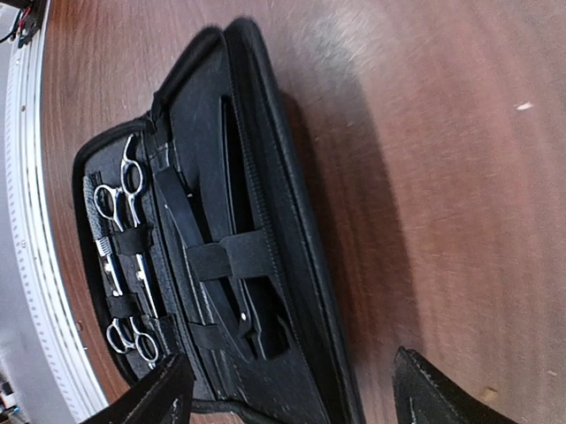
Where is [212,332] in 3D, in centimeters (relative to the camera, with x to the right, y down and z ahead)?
(-4.7, 7.6, 17.3)

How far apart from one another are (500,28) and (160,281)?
26.7cm

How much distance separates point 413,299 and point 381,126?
9.2 centimetres

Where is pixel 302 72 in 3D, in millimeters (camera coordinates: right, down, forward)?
(9, -78, 158)

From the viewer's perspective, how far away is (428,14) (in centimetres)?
13.2

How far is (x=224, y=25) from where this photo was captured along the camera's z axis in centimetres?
17.2

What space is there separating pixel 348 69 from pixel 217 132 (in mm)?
79

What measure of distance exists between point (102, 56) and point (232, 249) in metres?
0.234

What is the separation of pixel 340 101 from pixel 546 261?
14.5 centimetres

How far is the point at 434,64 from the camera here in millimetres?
134

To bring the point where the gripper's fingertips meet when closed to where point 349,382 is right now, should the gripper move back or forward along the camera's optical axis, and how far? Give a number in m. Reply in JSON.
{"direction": "forward", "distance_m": 0.017}

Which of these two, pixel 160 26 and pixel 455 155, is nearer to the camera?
pixel 455 155

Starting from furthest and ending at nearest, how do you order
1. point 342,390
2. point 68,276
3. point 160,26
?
point 68,276
point 160,26
point 342,390

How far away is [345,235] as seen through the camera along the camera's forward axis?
0.511 feet

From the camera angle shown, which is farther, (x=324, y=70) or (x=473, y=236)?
(x=324, y=70)

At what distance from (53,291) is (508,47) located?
17.85 inches

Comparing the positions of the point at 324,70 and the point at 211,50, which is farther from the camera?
the point at 324,70

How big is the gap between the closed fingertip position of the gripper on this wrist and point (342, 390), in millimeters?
34

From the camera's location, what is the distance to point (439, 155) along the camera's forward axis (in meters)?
0.137

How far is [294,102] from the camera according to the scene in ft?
0.526

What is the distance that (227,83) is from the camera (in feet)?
0.407

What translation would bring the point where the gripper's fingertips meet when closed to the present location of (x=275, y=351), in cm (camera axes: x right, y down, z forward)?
(-0.7, 0.9, 3.4)

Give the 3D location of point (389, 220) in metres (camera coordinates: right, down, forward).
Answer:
(0.052, 0.005, 0.148)

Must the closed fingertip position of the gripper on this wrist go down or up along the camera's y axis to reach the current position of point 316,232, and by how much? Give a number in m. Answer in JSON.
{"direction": "up", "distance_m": 0.046}

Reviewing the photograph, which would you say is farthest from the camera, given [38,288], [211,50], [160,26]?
[38,288]

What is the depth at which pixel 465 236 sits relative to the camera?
0.135 meters

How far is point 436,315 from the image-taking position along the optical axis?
0.464 feet
